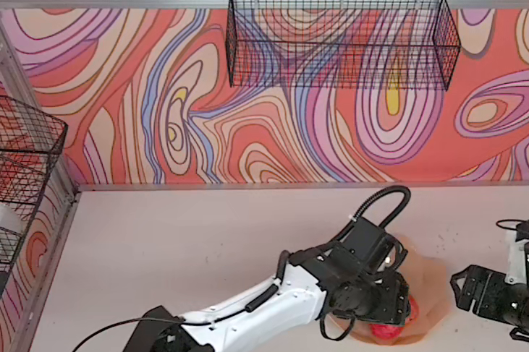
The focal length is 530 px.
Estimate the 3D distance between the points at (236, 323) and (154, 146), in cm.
75.6
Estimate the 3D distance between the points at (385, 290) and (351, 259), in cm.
12.2
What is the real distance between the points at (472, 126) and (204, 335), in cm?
87.2
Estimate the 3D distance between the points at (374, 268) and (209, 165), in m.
0.636
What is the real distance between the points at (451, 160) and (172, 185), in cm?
66.2
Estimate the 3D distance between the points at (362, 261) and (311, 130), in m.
0.549
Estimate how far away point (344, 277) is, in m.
0.653
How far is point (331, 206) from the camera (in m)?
0.720
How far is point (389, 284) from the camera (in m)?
0.798
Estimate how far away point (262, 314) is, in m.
0.569
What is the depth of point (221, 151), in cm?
120.5
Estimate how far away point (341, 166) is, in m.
1.250
